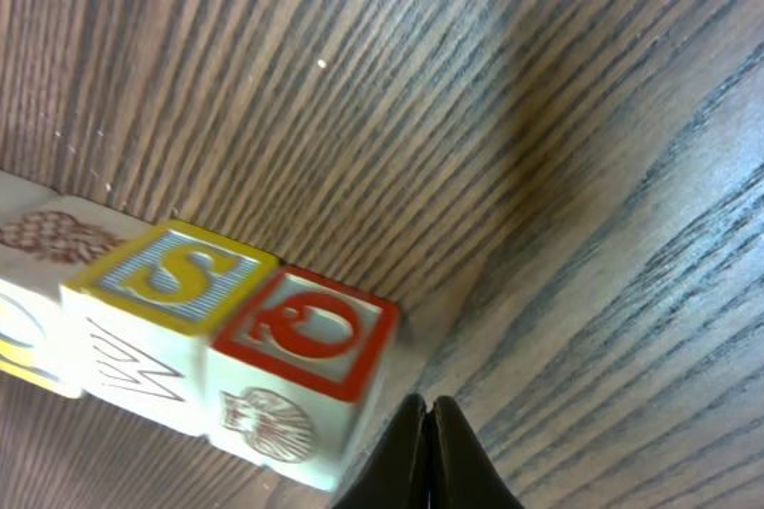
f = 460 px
Sweeping the small cube at (294, 354) away from the pale block at (40, 246) means moving it which way in the image, left or right? Answer: right
Starting at the small cube at (294, 354) in the picture, which horizontal direction leads toward the pale block at (40, 246), right or left? Answer: left
